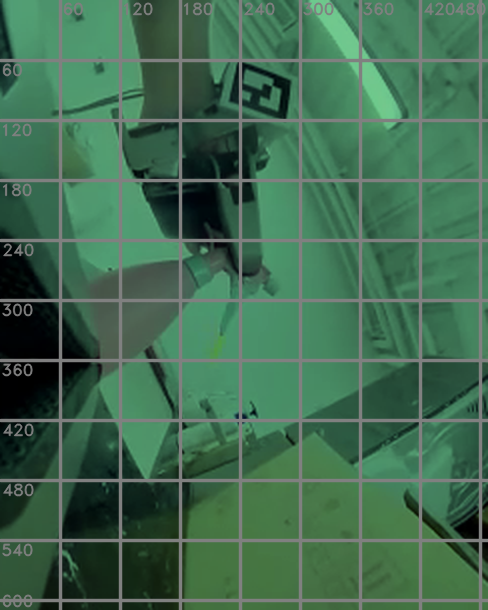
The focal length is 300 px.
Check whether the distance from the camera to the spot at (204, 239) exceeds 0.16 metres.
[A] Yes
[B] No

A

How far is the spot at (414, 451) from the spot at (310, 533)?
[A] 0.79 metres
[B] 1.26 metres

A

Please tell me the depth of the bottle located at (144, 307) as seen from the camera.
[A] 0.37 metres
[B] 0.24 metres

B

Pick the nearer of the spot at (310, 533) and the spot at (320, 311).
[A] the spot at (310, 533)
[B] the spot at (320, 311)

A

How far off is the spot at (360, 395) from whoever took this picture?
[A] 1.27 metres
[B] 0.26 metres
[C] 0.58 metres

A

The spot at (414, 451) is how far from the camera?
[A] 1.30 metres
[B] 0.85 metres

B

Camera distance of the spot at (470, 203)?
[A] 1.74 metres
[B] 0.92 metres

A

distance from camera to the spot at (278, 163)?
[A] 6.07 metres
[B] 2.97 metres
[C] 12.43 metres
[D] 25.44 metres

B

